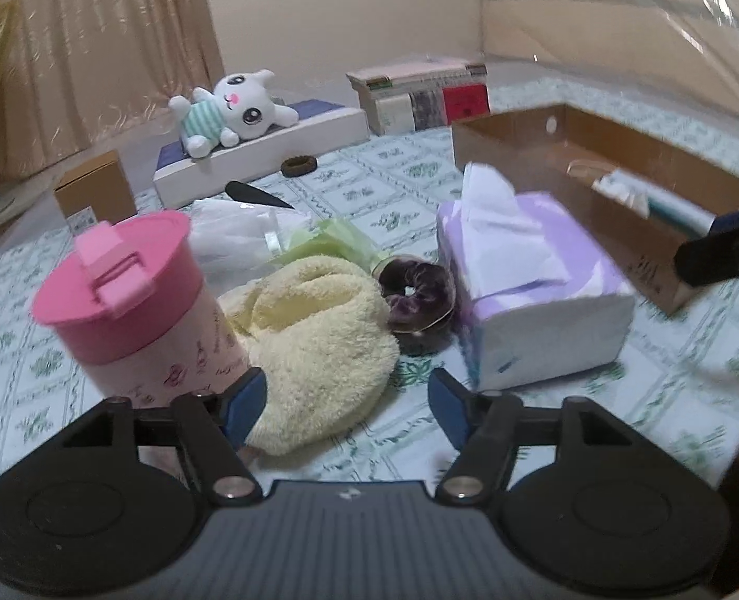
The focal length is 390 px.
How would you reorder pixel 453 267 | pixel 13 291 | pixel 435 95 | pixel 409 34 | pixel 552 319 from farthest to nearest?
pixel 409 34
pixel 435 95
pixel 13 291
pixel 453 267
pixel 552 319

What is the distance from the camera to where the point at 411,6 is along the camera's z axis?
4.299ft

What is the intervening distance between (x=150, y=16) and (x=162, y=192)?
1720 millimetres

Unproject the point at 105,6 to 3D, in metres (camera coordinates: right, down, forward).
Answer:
(-1.330, -1.487, 1.207)

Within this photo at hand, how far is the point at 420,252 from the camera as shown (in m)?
0.35

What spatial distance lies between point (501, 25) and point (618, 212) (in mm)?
1701

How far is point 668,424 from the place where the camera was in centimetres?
17.5

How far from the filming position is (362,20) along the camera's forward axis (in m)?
1.27

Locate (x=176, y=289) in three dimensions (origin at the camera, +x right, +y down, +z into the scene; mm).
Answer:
(-81, -4, 150)

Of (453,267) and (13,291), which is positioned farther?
(13,291)

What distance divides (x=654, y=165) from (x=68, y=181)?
33.55 inches

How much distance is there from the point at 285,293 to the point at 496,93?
33.88 inches

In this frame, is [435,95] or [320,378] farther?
[435,95]

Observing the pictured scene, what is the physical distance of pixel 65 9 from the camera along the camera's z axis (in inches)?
43.02

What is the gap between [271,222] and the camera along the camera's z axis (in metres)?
0.34

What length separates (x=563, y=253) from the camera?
0.20m

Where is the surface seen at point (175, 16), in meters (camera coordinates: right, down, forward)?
(-0.949, -1.405, 1.386)

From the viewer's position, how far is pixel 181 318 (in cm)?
15.6

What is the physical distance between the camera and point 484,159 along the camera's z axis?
16.13 inches

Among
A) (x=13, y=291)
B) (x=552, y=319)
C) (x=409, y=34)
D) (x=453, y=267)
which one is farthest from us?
(x=409, y=34)

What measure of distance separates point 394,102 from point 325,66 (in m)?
0.92

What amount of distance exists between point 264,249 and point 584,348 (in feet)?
0.85

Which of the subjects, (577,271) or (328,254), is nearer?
(577,271)
